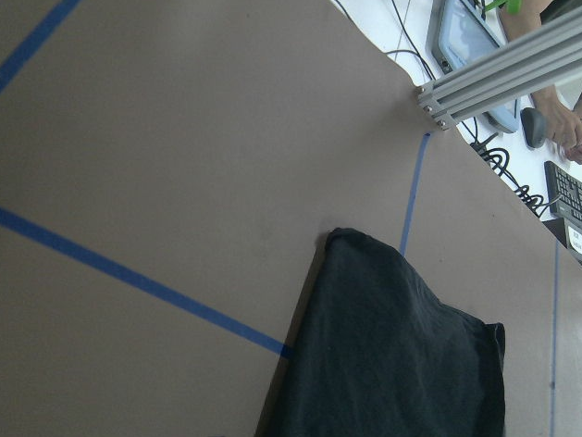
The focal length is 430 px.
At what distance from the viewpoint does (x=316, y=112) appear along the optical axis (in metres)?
0.455

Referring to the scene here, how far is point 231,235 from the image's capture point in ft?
1.176

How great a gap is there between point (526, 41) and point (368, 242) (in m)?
0.286

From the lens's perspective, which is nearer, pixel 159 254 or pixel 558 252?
pixel 159 254

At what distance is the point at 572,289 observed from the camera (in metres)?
0.784

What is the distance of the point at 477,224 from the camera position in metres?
0.615

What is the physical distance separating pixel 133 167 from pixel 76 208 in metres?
0.052

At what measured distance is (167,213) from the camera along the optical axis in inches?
12.87

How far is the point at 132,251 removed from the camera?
0.999 ft

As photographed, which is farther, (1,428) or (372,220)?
(372,220)

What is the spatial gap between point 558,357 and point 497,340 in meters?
0.217

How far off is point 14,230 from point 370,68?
0.424 m

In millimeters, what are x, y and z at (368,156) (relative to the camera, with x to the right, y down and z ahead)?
(89, -70, 494)

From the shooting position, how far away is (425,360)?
465 mm

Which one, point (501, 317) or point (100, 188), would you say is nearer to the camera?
point (100, 188)

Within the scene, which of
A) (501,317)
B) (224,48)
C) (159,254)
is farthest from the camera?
(501,317)

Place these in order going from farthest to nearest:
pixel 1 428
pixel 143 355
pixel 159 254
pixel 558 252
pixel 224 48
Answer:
1. pixel 558 252
2. pixel 224 48
3. pixel 159 254
4. pixel 143 355
5. pixel 1 428

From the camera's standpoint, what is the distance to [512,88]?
20.03 inches

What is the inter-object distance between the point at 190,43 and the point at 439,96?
332 millimetres

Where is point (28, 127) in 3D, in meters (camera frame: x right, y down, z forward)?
(-0.171, -0.059, 0.279)

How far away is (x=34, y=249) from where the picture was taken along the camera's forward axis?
0.267m

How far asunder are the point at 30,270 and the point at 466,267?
0.504m

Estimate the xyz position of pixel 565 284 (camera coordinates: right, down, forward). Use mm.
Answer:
(493, 119, 770)
